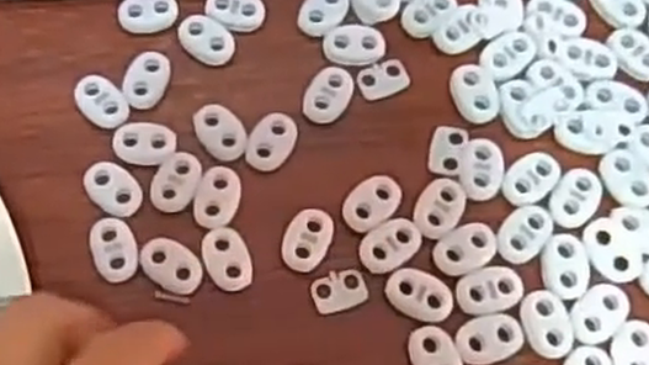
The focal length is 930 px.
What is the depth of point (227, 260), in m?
0.318
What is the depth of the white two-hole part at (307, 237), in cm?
32.2
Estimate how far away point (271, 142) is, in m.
0.332
